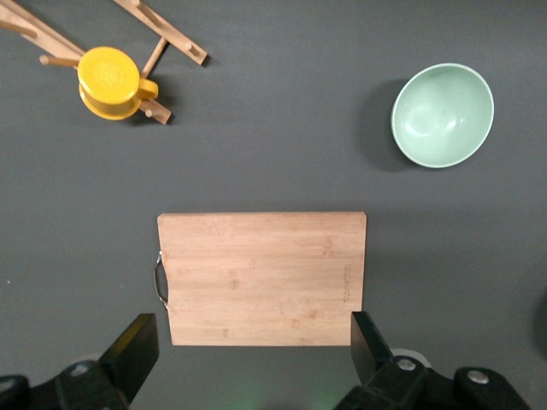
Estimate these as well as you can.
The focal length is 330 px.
**Question:** Could you figure out which of point (150, 96) and point (122, 216) is farther away?
**Answer:** point (122, 216)

**Question:** How far away does point (203, 202) sit from the point where this was shot? In mm, please. Just the number.
**Answer:** 528

**Question:** What is the direct line distance between point (344, 298) and point (402, 59)? In mm, please. Just the number.
**Answer:** 380

**Question:** Which is the far one, point (344, 298) or point (402, 59)?
**Answer:** point (344, 298)

**Question:** Distance of point (258, 342) from camera < 800 mm? True or false?
**Answer:** True.

